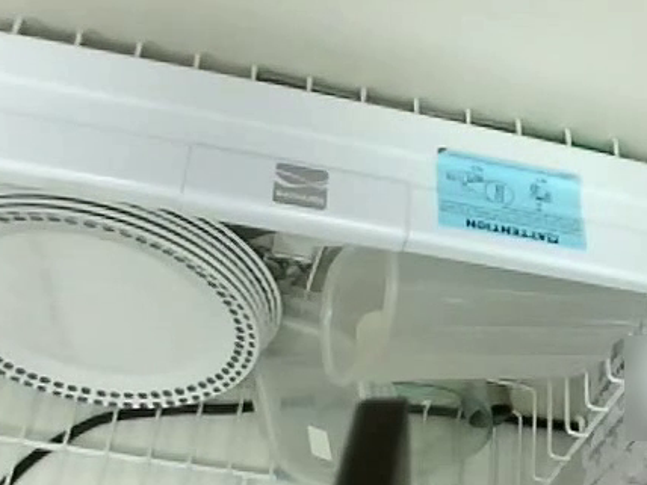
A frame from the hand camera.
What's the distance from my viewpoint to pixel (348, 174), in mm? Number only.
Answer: 654
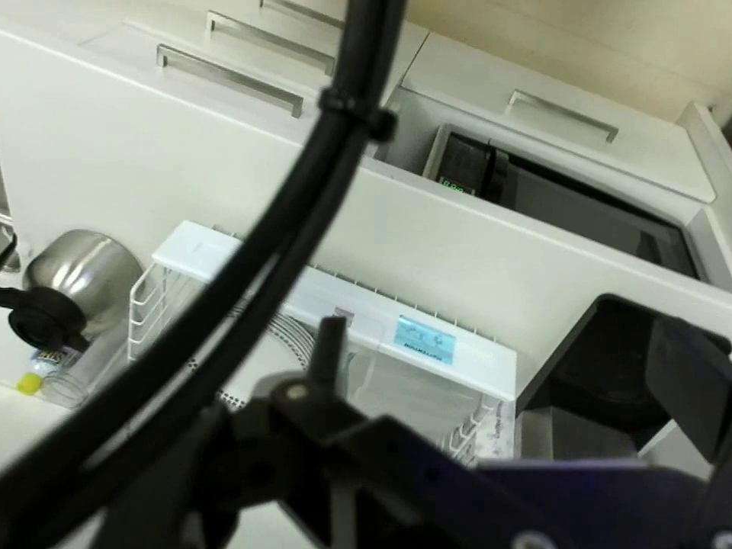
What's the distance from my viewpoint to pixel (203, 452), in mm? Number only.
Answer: 99
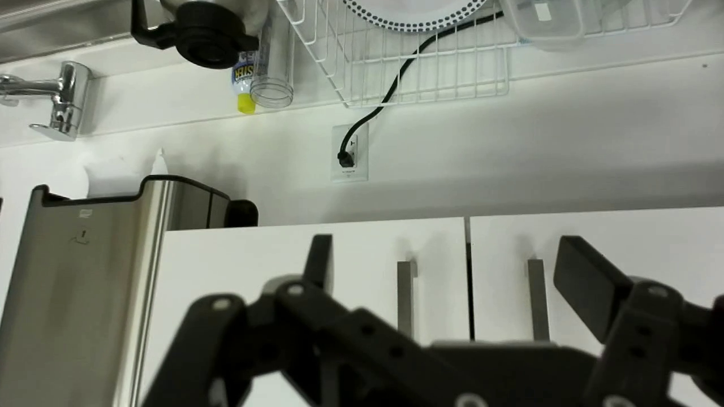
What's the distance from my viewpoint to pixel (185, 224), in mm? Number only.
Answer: 705
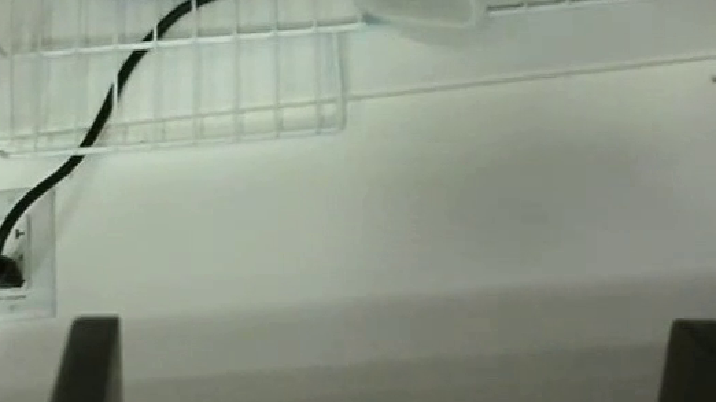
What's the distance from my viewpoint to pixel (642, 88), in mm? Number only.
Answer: 879
